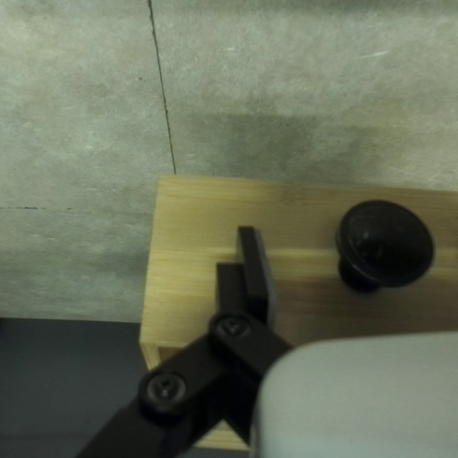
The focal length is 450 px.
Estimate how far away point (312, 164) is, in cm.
31.3
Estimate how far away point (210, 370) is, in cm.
10.1
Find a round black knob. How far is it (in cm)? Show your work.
Pixel: (384, 243)
Endpoints: (380, 200), (389, 287)
Apparent size = √((389 - 380)² + (287 - 200)²) = 87 px
Physical size ≈ 3.2 cm
Distance = focal length · physical size / apparent size = 450 · 3.2 / 87 = 16.6 cm
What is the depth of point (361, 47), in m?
0.229
